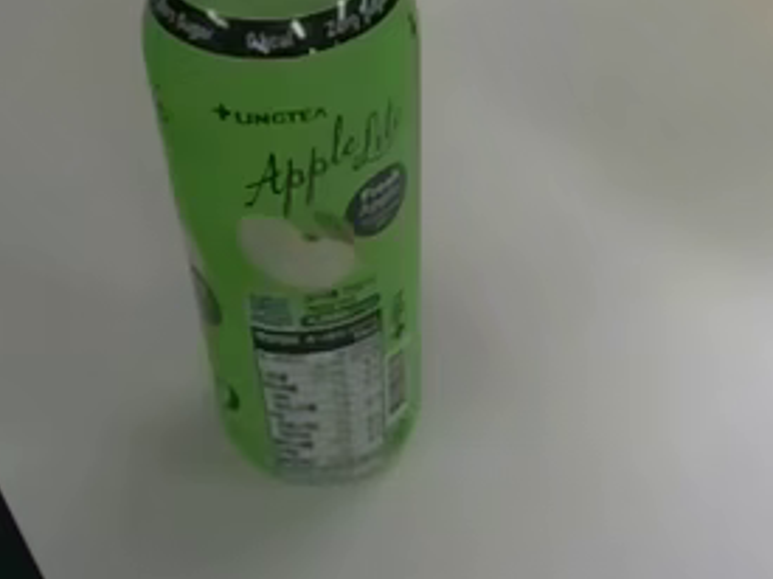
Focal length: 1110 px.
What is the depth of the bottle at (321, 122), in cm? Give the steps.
Real size ≈ 6.0 cm
Edge pixels: (158, 122), (420, 122)
Size in pixels = 420 − 158 = 262 px
Depth = focal length × real size / size in pixels = 1110 × 6.0 / 262 = 25.4 cm
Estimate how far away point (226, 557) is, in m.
0.314
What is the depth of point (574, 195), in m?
0.421
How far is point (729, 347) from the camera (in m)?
0.365
